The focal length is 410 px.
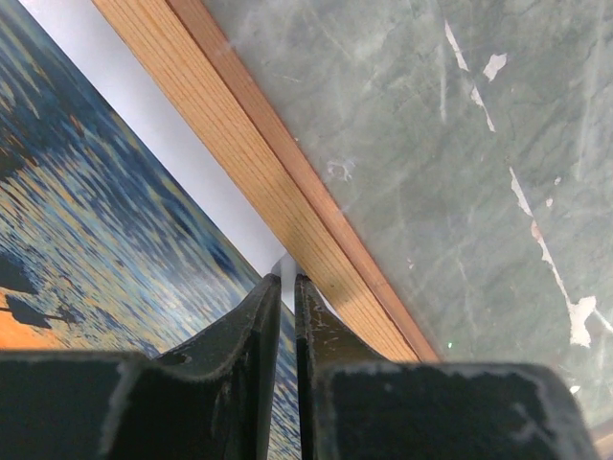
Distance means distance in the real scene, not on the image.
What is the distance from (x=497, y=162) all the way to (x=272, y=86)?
85 mm

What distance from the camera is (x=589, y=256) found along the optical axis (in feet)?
0.58

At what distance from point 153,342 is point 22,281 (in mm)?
50

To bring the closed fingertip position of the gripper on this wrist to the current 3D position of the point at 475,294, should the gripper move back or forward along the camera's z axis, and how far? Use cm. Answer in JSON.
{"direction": "forward", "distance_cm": 2.7}

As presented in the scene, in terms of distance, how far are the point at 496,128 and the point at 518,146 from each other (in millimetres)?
12

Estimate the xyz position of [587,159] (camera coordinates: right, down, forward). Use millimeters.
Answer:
(106, -26, 155)

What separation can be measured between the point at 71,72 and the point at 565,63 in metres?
0.15

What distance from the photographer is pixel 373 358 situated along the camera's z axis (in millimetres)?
74

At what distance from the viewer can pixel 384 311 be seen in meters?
0.17

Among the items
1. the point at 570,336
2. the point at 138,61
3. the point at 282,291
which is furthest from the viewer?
the point at 570,336

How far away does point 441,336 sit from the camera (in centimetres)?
18.3

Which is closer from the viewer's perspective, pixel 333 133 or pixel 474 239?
pixel 333 133

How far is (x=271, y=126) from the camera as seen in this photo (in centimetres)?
12.9

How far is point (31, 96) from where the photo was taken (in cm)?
11.3

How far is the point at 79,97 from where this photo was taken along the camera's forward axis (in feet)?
0.38

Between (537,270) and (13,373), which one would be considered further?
(537,270)

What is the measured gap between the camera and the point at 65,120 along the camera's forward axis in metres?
0.12

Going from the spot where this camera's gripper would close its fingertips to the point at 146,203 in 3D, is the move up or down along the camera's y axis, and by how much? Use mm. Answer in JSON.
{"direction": "up", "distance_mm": 27}

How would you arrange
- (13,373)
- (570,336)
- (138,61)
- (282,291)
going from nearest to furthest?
1. (13,373)
2. (138,61)
3. (282,291)
4. (570,336)

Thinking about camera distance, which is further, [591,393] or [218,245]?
[591,393]

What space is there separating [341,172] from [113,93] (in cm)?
7.4

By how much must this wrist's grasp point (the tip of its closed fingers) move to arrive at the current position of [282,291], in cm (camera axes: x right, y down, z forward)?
(-0.2, 0.5, 0.7)

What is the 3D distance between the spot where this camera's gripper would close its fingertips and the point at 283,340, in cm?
3.2

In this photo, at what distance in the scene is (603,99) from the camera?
0.477 ft

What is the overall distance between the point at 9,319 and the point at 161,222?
0.07 metres

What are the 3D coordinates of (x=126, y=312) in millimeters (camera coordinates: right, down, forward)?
(-66, 30, 151)

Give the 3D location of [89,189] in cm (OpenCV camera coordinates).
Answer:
(-6.7, -1.3, 12.7)
